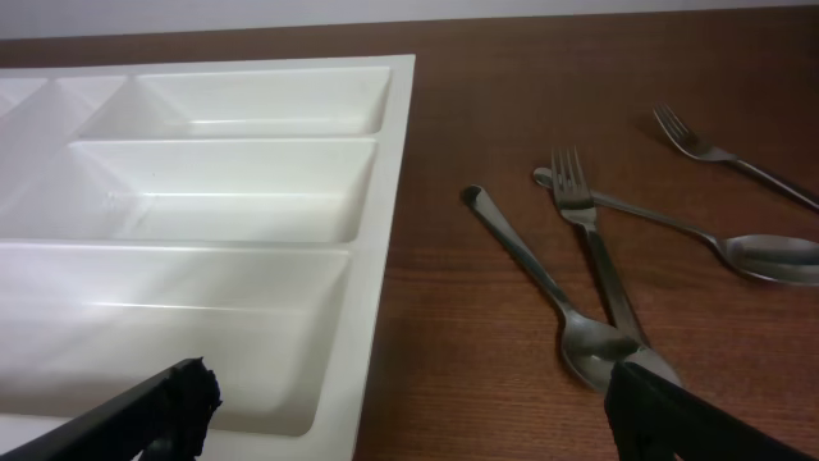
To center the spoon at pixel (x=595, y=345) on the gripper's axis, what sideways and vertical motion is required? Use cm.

Aligning the claw with the spoon at pixel (x=595, y=345) in the gripper frame takes 10.3 centimetres right and 8.1 centimetres down.

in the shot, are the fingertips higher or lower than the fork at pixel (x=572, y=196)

The fingertips are lower in the shot.

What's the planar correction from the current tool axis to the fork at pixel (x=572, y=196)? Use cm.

The sideways and vertical offset from the gripper's axis to the fork at pixel (x=572, y=196) is 12.1 centimetres right and 3.4 centimetres down.

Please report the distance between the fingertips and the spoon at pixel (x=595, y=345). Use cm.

The gap from the gripper tips to the spoon at pixel (x=595, y=345) is around 17.0 centimetres.

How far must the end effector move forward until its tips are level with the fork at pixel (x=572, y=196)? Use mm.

The forward distance from the fingertips along the gripper's pointing direction to the fork at pixel (x=572, y=196) is 217 millimetres.

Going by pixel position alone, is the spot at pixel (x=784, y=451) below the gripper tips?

Yes.

